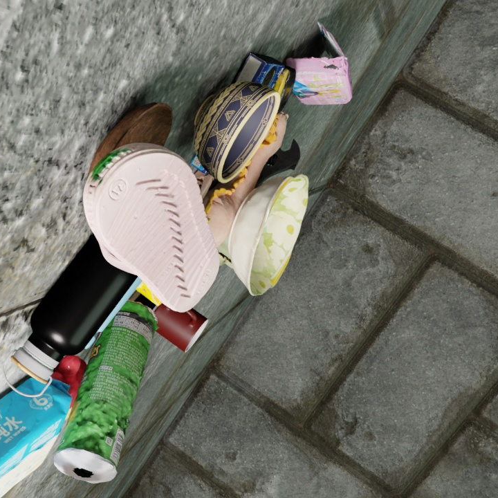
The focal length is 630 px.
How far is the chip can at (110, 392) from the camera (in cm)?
76.0
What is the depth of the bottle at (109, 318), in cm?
72.6
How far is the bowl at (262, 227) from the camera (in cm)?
92.8
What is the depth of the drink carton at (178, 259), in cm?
80.9
